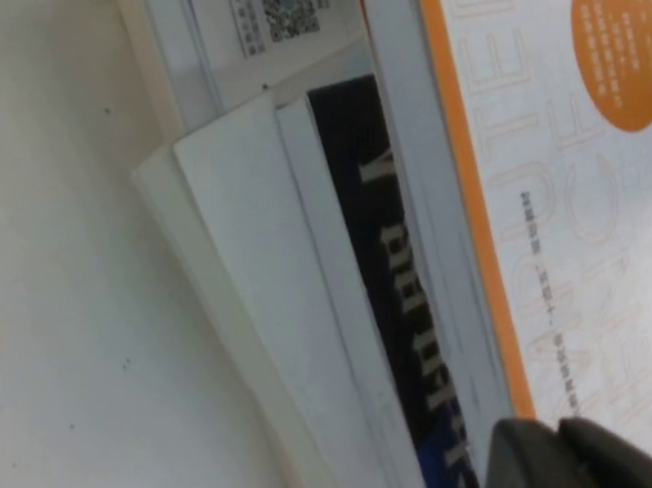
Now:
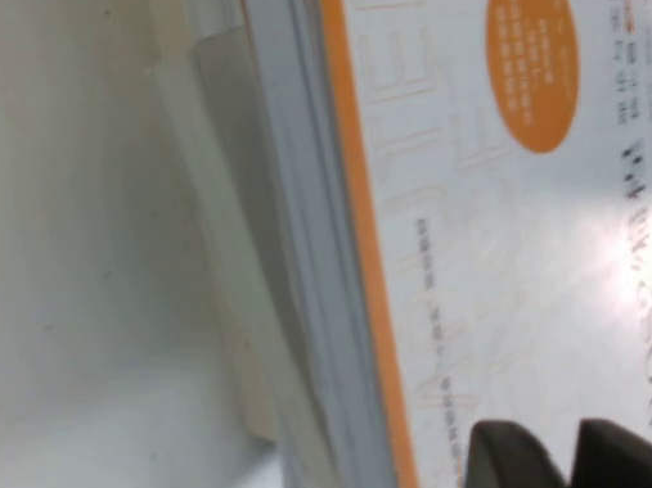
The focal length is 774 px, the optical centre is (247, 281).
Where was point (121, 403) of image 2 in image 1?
[156, 487]
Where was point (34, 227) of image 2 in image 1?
[51, 327]
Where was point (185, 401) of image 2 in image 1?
[223, 476]
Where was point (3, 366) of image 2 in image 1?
[33, 464]
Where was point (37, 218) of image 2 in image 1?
[54, 318]
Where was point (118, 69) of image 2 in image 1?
[123, 162]
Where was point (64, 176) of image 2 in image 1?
[78, 273]
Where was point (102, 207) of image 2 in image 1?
[118, 297]
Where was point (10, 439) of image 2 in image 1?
out of view
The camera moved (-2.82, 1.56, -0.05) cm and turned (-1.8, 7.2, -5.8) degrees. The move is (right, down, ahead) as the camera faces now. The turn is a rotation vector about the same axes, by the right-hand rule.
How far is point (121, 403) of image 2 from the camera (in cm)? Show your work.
In image 1: (156, 487)
Lens distortion: small
Corrected for the turn = (156, 487) rotated by (1.8, -7.2, 5.8) degrees = (37, 451)
Shift in x = 37 - 121 = -84 px
Pixels from centre = 37 - 247 = -210 px
Depth = (focal length · move right - pixels from centre · move ahead) / shift = (774 · (-2.82) - (-210) · (-0.05)) / (-84) = (-2182.68 - 10.5) / (-84) = -2193.18 / (-84) = 26.1 cm
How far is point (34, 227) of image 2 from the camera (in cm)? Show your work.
In image 1: (51, 327)
Lens distortion: small
Corrected for the turn = (51, 327) rotated by (1.8, -7.2, 5.8) degrees = (-59, 278)
Shift in x = -59 - 34 = -93 px
Pixels from centre = -59 - 247 = -306 px
Depth = (focal length · move right - pixels from centre · move ahead) / shift = (774 · (-2.82) - (-306) · (-0.05)) / (-93) = (-2182.68 - 15.3) / (-93) = -2197.98 / (-93) = 23.6 cm
